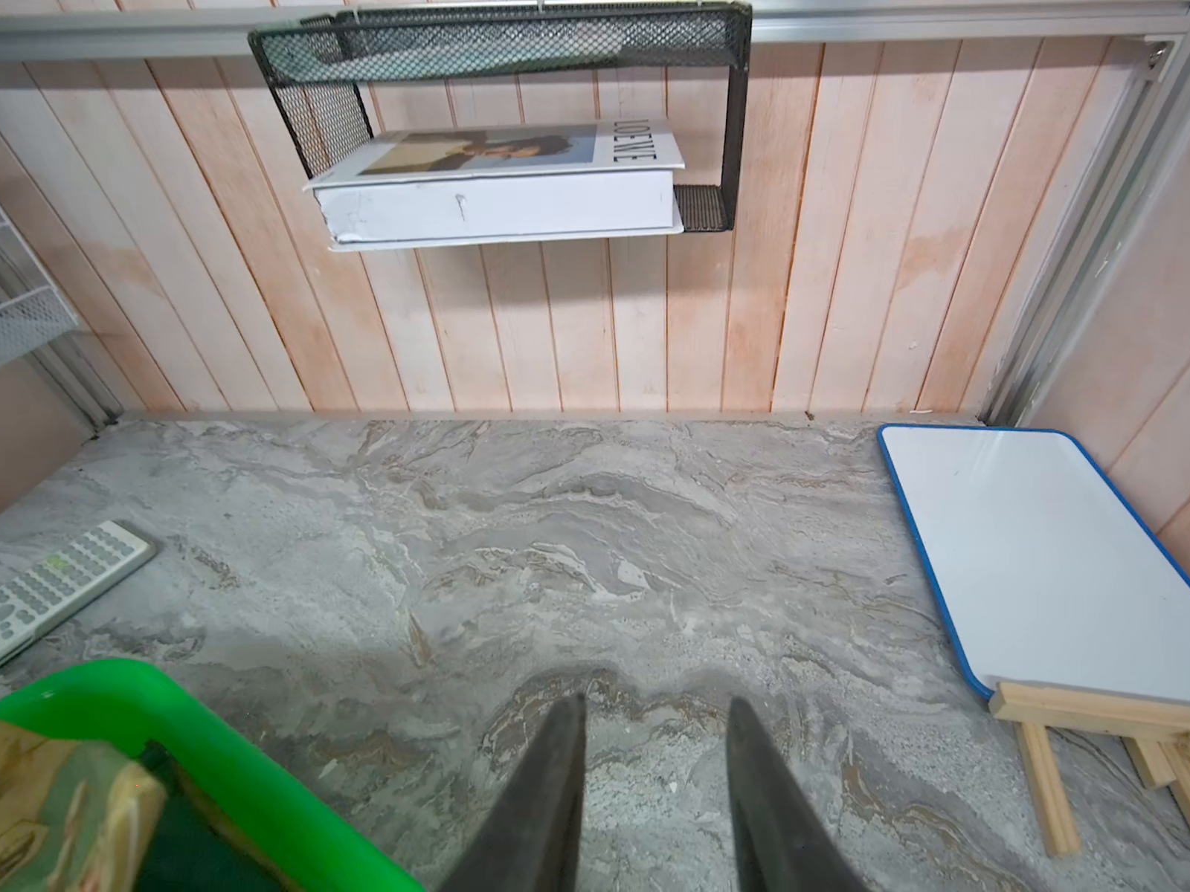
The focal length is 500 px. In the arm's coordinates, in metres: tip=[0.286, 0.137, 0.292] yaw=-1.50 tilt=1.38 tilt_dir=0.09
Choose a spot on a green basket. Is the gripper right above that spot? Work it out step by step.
Green basket: pixel (115, 701)
Going straight down, the gripper lands: below the image
Error right in the image ≈ -0.334 m
Error up in the image ≈ 0.098 m
Image right, in the arm's axes = (cos(yaw), sin(yaw)) = (cos(-1.50), sin(-1.50)) = (0.071, -0.997)
Image up, in the arm's axes = (-sin(yaw), cos(yaw)) = (0.997, 0.071)
Move = error right × image right + error up × image up = -0.334 × (0.071, -0.997) + 0.098 × (0.997, 0.071) = (0.074, 0.340) m
Goal = tip + move = (0.286, 0.137) + (0.074, 0.340) = (0.360, 0.477) m
Length of the move = √(0.074² + 0.340²) = 0.348 m
Lined up (within 0.02 m)? 0.348 ≥ 0.02, so no
